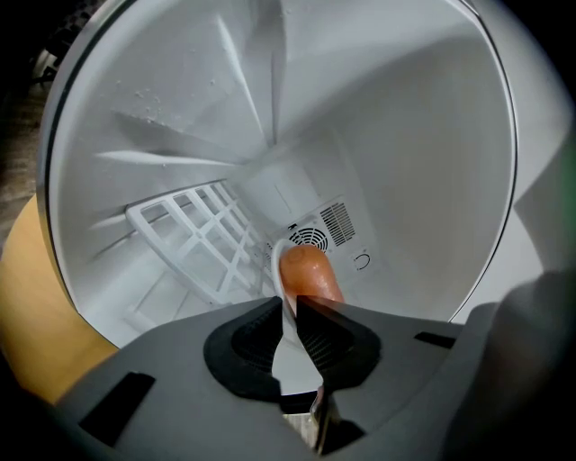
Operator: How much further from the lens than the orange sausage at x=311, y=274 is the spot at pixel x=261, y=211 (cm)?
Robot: 10.4 cm, approximately.
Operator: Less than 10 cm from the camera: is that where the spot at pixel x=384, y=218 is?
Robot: Nope
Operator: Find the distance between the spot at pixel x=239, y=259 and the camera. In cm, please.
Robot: Estimated at 11.5 cm.
